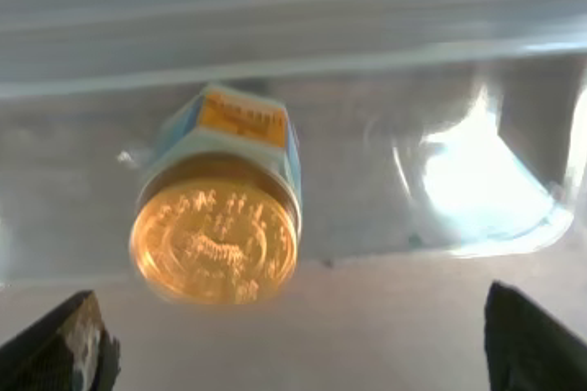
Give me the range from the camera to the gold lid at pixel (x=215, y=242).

12.3 centimetres

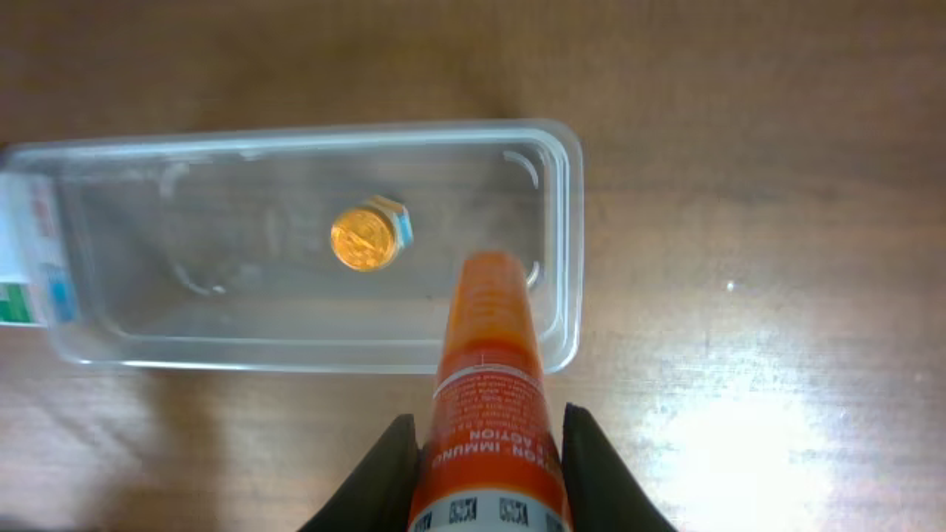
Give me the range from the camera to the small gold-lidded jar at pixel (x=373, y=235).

29.8 centimetres

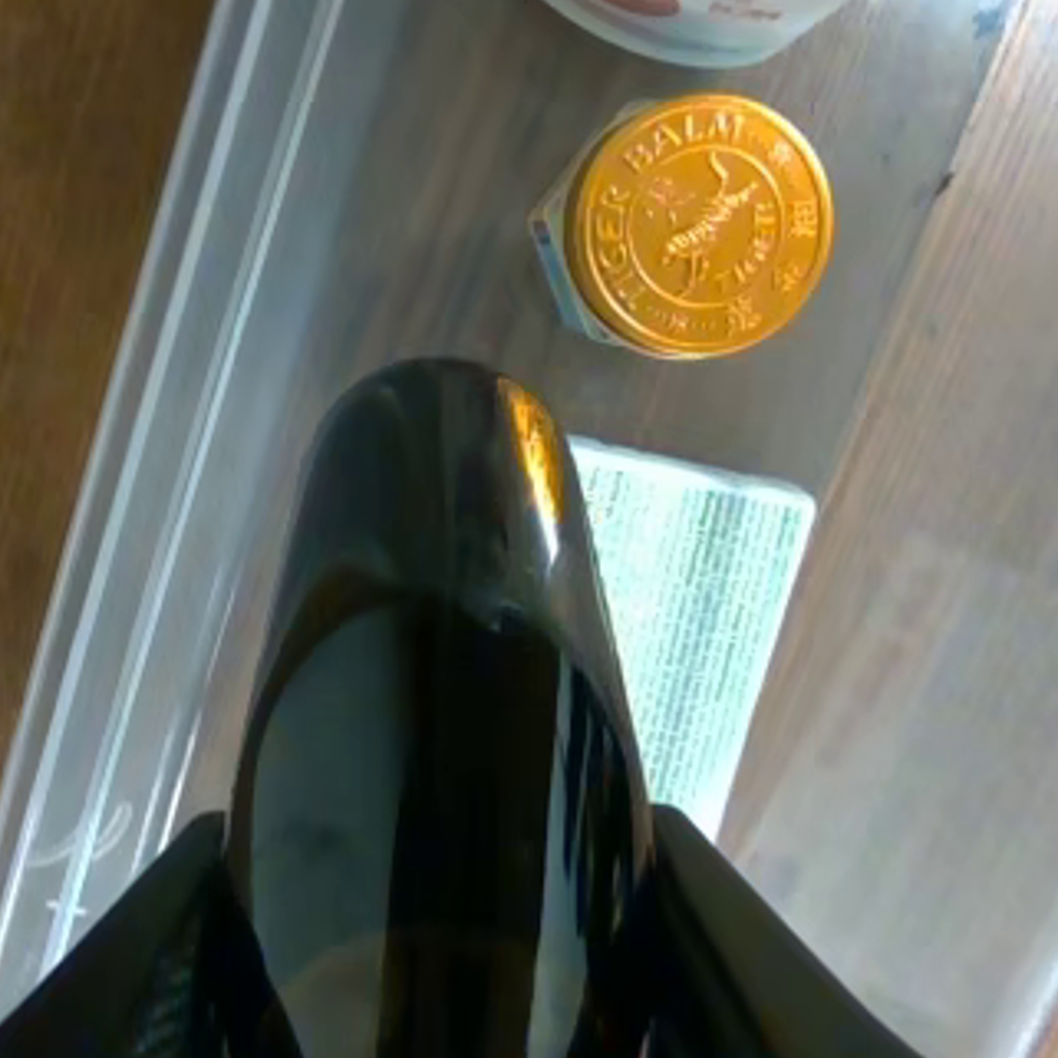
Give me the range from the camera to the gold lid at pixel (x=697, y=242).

15.9 centimetres

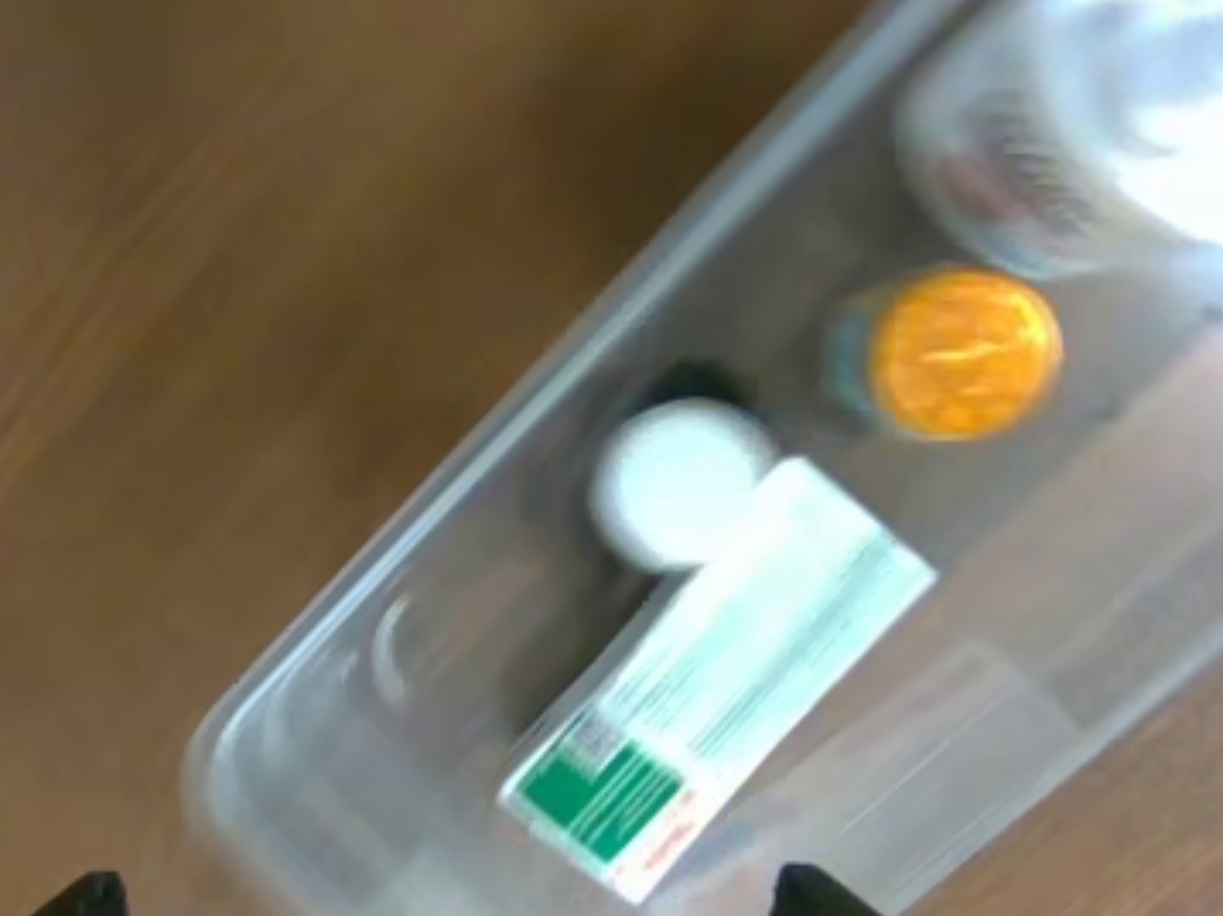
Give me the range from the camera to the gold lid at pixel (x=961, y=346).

25.0 centimetres

